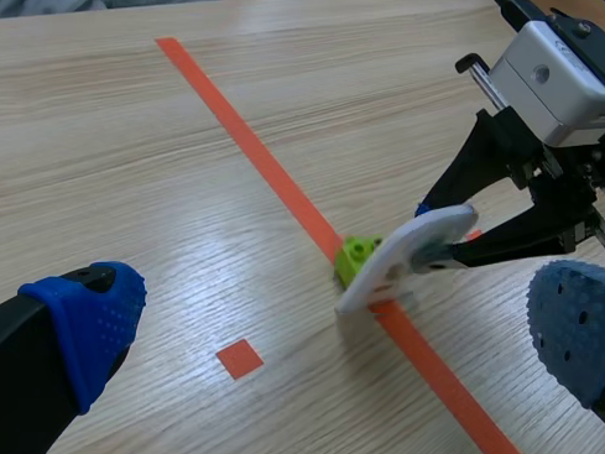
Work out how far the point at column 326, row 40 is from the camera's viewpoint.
Approx. 541 millimetres

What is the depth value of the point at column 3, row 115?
Approx. 360 millimetres

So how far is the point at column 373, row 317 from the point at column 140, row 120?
Approx. 237 millimetres

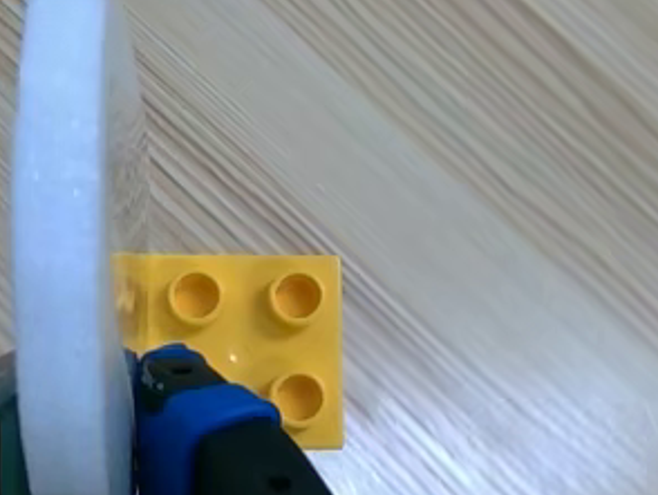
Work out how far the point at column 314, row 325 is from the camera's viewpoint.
Approx. 145 millimetres

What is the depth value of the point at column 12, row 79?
Approx. 274 millimetres

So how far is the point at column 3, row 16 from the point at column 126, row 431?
Approx. 219 millimetres

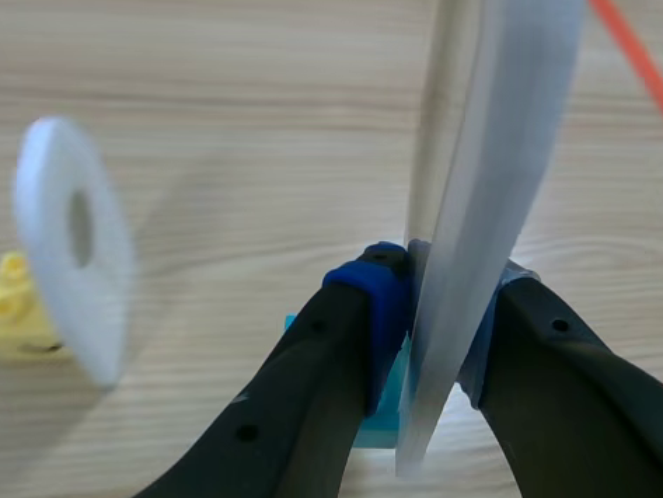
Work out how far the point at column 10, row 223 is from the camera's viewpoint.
Approx. 227 millimetres

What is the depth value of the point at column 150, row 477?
Approx. 178 millimetres

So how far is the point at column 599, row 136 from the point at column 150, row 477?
Approx. 274 millimetres

